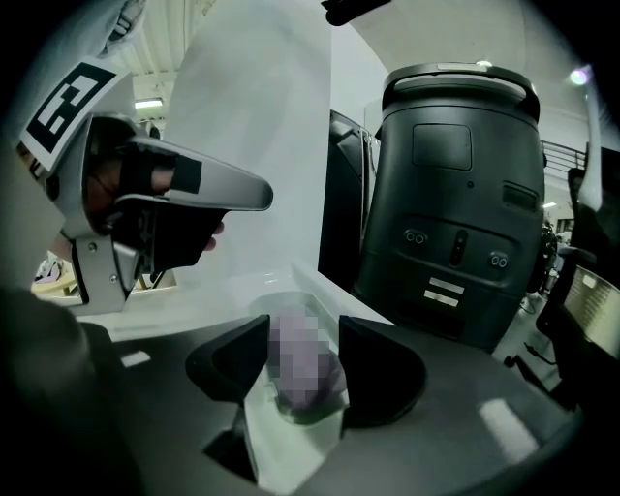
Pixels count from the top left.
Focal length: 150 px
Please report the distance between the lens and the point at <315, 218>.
It's roughly 0.254 m from the lens.
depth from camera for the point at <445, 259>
The depth is 0.288 m.
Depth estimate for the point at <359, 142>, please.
It's 0.627 m away.
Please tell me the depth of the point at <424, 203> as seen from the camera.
Around 0.309 m.
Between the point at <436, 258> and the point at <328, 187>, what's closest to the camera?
That would be the point at <436, 258>.
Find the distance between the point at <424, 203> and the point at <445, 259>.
Close to 0.149 m.
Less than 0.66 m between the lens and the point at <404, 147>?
Yes
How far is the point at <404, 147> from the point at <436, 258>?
roughly 0.311 m
